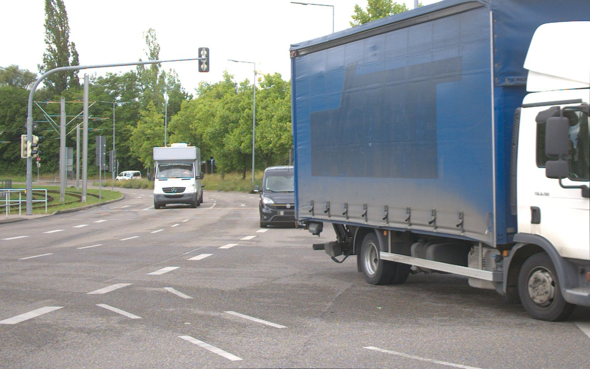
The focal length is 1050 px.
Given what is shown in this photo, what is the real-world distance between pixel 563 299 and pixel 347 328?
2.25 metres

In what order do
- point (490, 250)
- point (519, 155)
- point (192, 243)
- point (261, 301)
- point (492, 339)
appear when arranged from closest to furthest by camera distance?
point (492, 339)
point (519, 155)
point (490, 250)
point (261, 301)
point (192, 243)

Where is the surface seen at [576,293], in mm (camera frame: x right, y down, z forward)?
(2864, 1132, 10618)

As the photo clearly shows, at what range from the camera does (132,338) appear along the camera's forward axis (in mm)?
10370

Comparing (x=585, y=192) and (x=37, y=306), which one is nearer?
(x=585, y=192)

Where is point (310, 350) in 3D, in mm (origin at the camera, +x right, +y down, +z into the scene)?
(159, 1541, 9633)

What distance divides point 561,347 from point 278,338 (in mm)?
2717

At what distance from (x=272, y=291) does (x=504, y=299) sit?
3.90 m

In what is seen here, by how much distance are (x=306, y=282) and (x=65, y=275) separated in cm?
426

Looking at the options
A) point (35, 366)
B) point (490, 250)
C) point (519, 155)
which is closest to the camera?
point (35, 366)

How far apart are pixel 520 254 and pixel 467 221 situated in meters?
0.73

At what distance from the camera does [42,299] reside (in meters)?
14.1

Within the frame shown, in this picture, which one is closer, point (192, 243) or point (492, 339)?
point (492, 339)

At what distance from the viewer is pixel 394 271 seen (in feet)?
50.4

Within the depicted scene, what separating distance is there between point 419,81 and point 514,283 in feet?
9.81

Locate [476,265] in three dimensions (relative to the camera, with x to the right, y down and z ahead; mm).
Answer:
(2195, 1007, 12624)

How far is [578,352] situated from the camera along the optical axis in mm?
9457

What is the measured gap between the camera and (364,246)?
52.0 feet

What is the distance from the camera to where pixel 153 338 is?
33.8ft

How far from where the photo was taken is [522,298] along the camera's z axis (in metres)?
11.6

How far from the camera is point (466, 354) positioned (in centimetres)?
944

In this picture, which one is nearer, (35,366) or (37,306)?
(35,366)

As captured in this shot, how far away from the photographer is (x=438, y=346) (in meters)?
9.85
